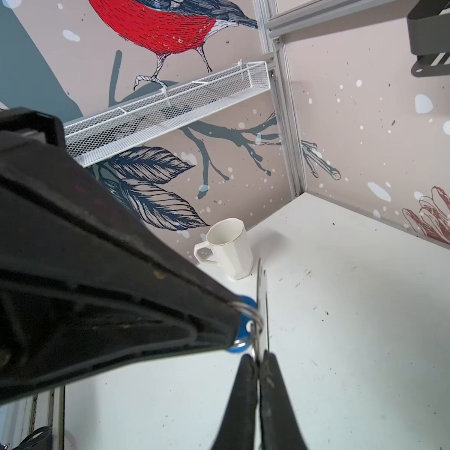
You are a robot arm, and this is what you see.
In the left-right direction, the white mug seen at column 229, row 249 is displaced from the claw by 55mm to the left.
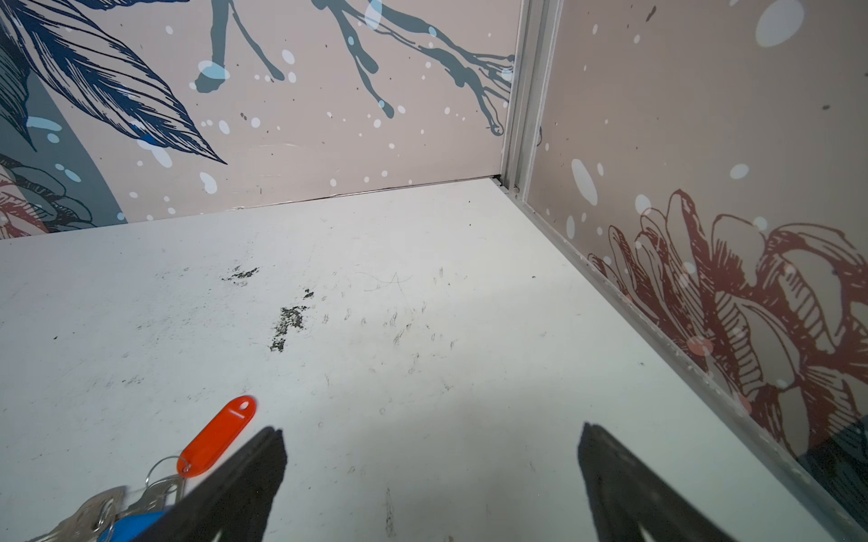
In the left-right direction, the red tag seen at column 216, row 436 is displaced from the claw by 134mm to the left.
